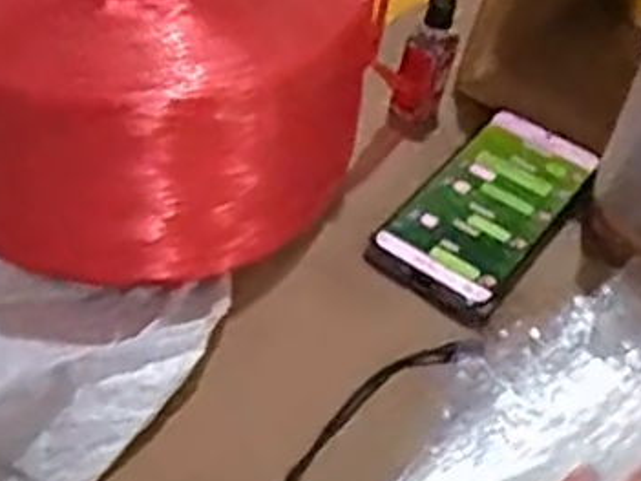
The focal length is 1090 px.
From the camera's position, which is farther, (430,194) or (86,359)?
(430,194)

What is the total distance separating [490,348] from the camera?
23.52 inches

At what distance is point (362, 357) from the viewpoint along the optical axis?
0.58 meters

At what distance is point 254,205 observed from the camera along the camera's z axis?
0.57 metres

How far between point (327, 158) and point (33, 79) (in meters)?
0.16

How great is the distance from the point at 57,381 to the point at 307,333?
14.1cm

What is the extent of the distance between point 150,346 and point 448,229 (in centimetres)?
20.4

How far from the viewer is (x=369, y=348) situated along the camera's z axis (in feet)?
1.92

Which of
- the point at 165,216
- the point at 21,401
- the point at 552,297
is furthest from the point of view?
the point at 552,297

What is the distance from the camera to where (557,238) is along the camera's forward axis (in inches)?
25.67

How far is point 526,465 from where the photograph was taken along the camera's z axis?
1.671ft

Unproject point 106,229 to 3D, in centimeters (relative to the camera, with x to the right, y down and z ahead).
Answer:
(-11.0, -0.5, 55.1)

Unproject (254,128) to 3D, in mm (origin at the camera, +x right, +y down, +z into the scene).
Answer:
(-32, -55, 529)

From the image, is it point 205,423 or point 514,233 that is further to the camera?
point 514,233

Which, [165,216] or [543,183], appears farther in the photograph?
[543,183]

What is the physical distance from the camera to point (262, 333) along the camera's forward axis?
0.57 metres

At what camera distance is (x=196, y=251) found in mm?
576

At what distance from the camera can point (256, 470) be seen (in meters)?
0.52

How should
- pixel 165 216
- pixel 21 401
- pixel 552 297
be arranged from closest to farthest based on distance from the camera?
pixel 21 401 → pixel 165 216 → pixel 552 297

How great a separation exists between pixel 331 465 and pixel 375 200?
0.19 metres

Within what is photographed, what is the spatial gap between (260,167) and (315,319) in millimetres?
92

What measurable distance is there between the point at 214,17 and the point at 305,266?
151 millimetres

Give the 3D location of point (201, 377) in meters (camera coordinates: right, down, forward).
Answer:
(-0.059, 0.067, 0.537)
